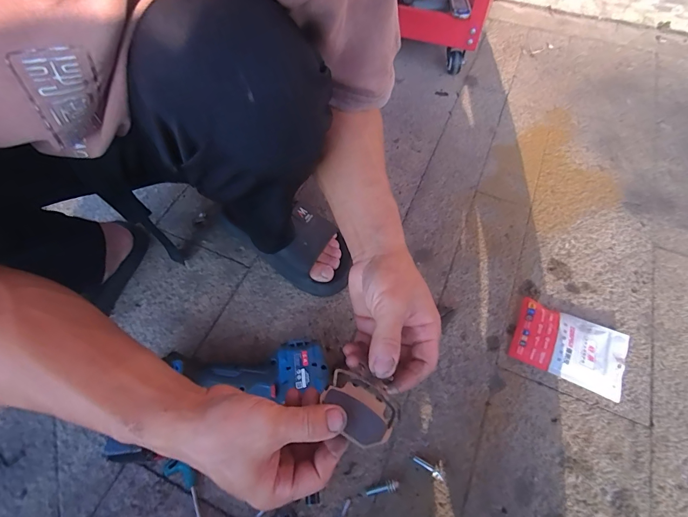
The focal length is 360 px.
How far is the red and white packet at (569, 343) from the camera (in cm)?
50.8
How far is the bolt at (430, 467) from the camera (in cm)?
43.6
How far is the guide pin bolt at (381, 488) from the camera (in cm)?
42.6
